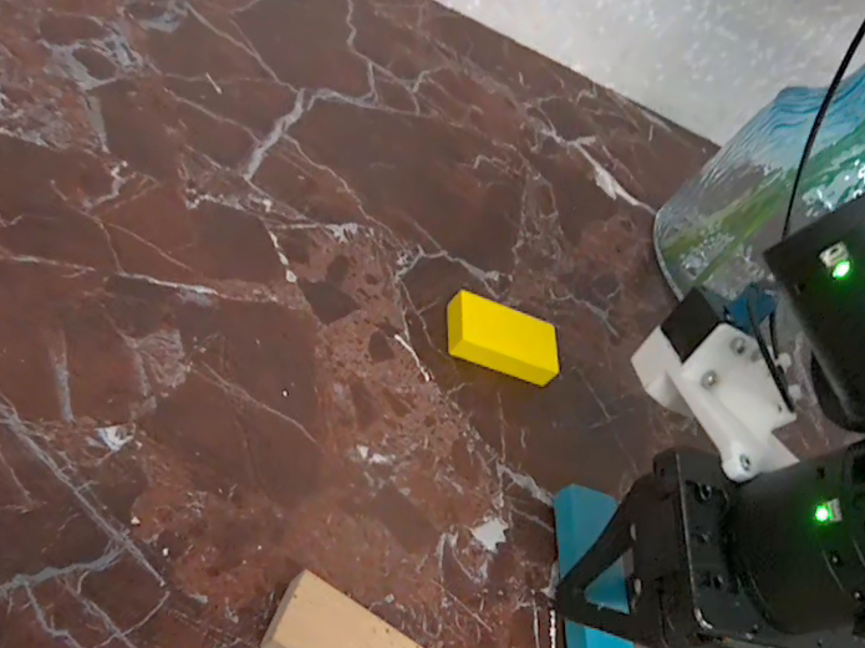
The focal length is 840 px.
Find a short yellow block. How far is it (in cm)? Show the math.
Position in the image: (507, 341)
Edges: (447, 319), (557, 356)
Apparent span = √((557 − 447)² + (356 − 319)²) = 116 px
True span ≈ 6.4 cm
Distance = focal length × true span / apparent span = 840 × 6.4 / 116 = 46.3 cm
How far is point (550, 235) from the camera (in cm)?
52.3
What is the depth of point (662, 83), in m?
0.669
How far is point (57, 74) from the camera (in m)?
0.387
